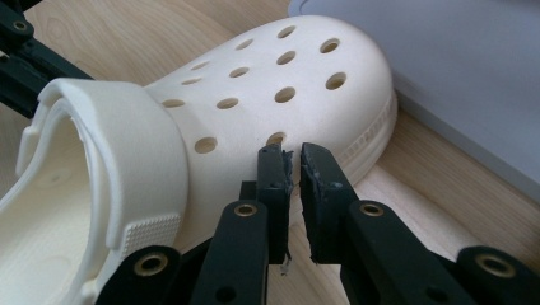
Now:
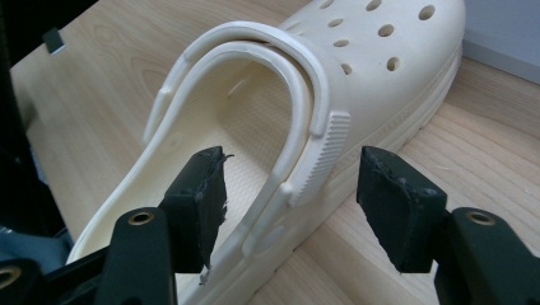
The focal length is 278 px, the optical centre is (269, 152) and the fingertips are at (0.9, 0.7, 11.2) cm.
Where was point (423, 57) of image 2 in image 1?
[317, 136]
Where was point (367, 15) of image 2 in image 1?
[274, 71]
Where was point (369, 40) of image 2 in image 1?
[261, 104]
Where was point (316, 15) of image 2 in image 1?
[226, 58]
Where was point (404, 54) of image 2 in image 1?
[294, 129]
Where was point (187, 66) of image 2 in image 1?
[46, 110]
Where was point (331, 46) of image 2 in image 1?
[213, 107]
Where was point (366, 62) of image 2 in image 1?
[240, 137]
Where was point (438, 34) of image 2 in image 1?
[343, 110]
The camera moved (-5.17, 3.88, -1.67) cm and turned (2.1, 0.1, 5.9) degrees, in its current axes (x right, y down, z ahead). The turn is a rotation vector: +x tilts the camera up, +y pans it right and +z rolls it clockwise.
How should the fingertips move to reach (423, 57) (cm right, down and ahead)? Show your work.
Match in image 1: (317, 136)
Lens distortion: small
Without the rotation = (317, 136) rotated by (-2.1, -0.1, -5.9) degrees = (315, 141)
Shift in x = 315 − 423 = -108 px
Pixels from centre = 315 − 269 = 46 px
Depth = (focal length × move right − pixels from centre × move ahead) / shift = (278 × (-5.17) − 46 × (-1.67)) / (-108) = (-1437.26 − (-76.82)) / (-108) = -1360.44 / (-108) = 12.6 cm
Right of the camera = (x − centre x) × depth / focal length = (423 − 269) × 12.6 / 278 = 7.0 cm
Down from the camera = (y − centre y) × depth / focal length = (57 − 152) × 12.6 / 278 = -4.3 cm
Offset = (right, down, depth) − fingertips = (7.0, -4.3, 12.6) − (0.9, 0.7, 11.2) = (6.1, -5.0, 1.4) cm
If I closed now, would that point be between the fingertips? no
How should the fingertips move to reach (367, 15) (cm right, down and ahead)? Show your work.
Match in image 1: (274, 71)
Lens distortion: small
Without the rotation = (274, 71) rotated by (-2.1, -0.1, -5.9) degrees = (266, 82)
Shift in x = 266 − 367 = -101 px
Pixels from centre = 266 − 269 = -3 px
Depth = (focal length × move right − pixels from centre × move ahead) / shift = (278 × (-5.17) − (-3) × (-1.67)) / (-101) = (-1437.26 − 5.01) / (-101) = -1442.27 / (-101) = 14.3 cm
Right of the camera = (x − centre x) × depth / focal length = (367 − 269) × 14.3 / 278 = 5.0 cm
Down from the camera = (y − centre y) × depth / focal length = (15 − 152) × 14.3 / 278 = -7.0 cm
Offset = (right, down, depth) − fingertips = (5.0, -7.0, 14.3) − (0.9, 0.7, 11.2) = (4.1, -7.7, 3.1) cm
If I closed now, would that point be between the fingertips? no
